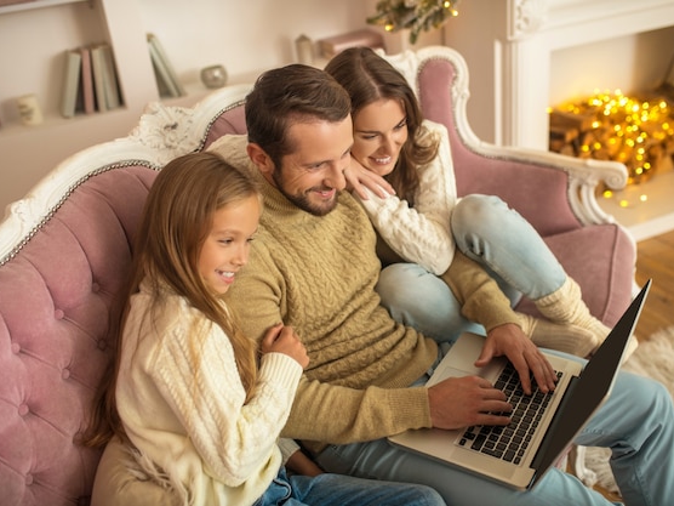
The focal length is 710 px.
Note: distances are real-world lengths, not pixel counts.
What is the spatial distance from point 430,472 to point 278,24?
2.03 meters

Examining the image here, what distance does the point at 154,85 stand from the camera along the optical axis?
2.44m

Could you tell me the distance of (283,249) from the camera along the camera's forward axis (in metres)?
1.39

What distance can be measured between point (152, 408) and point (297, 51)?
1.96m

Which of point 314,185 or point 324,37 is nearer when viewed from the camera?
point 314,185

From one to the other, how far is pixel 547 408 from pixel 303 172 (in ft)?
2.08

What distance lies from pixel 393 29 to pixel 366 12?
448mm

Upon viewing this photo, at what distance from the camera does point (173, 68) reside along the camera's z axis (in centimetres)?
267

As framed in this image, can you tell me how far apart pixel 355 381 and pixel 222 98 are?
77cm

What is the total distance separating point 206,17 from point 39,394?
186cm

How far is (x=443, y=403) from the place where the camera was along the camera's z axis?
4.21 ft

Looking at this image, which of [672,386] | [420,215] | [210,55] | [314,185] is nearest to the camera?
[314,185]

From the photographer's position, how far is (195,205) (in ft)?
3.88

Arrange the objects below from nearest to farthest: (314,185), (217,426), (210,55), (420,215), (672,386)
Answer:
(217,426)
(314,185)
(420,215)
(672,386)
(210,55)

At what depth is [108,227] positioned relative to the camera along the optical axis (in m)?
1.36

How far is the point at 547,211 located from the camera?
1.99 metres

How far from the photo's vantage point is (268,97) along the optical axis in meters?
1.34

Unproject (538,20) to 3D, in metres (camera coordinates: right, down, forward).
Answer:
(0.72, -0.83, 2.51)

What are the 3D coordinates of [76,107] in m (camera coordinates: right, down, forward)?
(-0.90, -0.51, 2.48)

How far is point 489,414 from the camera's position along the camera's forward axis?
1.28 m

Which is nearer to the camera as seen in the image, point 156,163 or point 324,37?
point 156,163

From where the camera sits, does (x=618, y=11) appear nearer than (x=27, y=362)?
No

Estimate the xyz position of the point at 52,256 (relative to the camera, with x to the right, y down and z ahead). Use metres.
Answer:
(-0.50, 0.01, 1.25)
